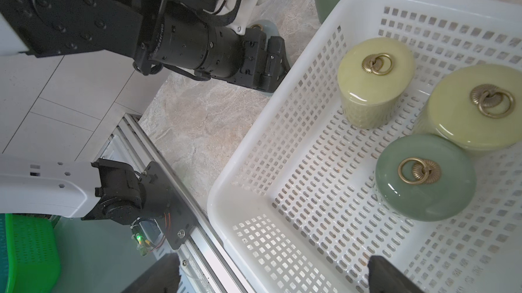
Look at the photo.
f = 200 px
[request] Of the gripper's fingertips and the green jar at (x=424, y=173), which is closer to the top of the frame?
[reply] The green jar at (x=424, y=173) is closer to the top edge than the gripper's fingertips.
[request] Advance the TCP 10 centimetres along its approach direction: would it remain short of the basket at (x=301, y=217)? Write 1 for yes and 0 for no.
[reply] 1
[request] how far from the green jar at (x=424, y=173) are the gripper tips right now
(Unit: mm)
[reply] 169 millimetres.
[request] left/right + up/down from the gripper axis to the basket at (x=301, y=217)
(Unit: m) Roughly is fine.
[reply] Move 0.04 metres to the right and 0.15 metres down.
